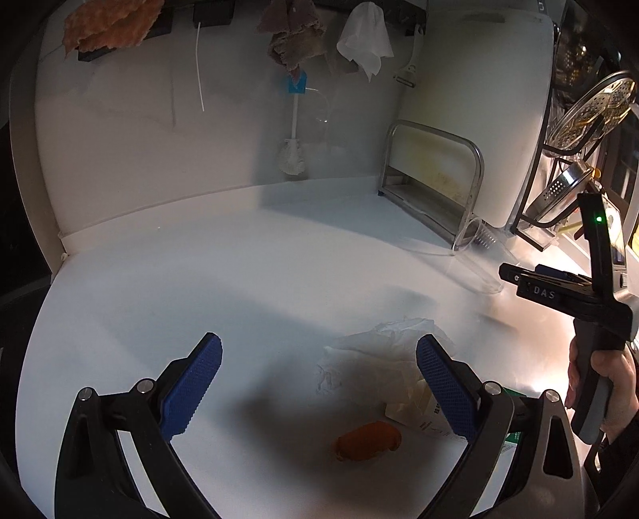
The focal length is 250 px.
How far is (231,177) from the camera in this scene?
36.7 centimetres

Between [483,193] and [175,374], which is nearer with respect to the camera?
[175,374]

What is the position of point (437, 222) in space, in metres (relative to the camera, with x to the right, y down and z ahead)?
(0.197, -0.075, 0.370)

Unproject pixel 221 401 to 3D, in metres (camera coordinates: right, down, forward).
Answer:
(-0.076, 0.104, 0.159)

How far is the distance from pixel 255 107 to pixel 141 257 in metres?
0.283

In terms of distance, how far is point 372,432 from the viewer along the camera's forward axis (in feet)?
0.423

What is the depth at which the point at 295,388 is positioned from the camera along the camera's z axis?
0.574ft

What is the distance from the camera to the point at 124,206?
0.995ft

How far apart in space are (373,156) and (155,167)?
0.398 m

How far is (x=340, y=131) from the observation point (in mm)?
388

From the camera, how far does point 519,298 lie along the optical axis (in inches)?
10.38

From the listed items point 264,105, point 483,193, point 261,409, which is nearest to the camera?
point 261,409

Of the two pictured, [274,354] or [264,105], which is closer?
[274,354]

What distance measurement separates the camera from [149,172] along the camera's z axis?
29.7cm

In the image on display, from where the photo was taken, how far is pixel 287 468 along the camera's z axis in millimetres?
123

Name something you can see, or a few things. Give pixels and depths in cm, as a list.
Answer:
- crumpled white wrapper (380,355): 16.8 cm
- orange scrap (368,439): 12.6 cm
- brush (293,132): 35.6 cm

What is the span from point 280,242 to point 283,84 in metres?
0.253

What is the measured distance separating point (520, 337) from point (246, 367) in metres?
0.303
